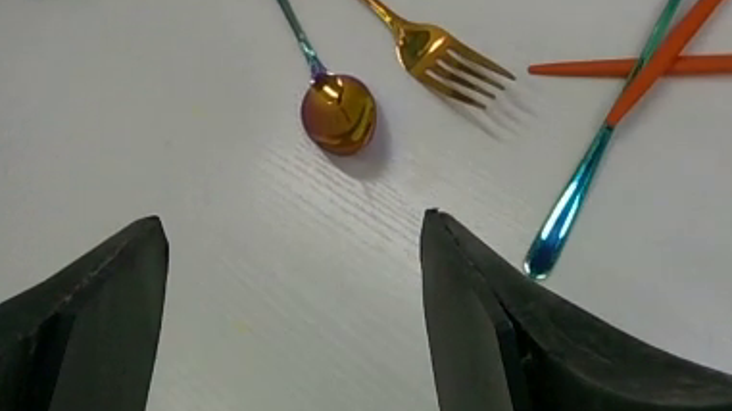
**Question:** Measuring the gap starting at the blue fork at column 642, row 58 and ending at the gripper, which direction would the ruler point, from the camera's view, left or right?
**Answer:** left

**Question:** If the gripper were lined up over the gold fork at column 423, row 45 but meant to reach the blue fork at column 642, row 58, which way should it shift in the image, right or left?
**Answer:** right

